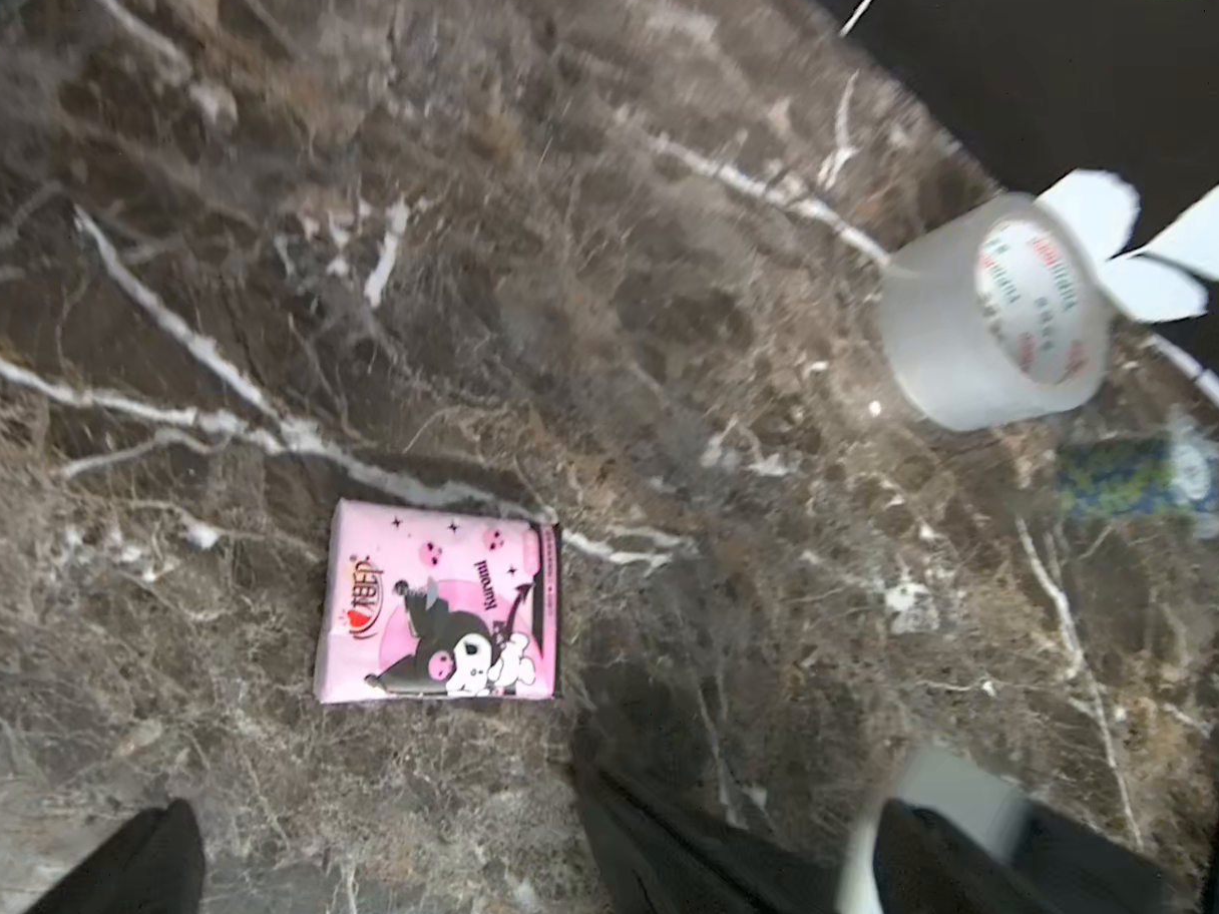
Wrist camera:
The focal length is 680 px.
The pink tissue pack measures 69mm across.
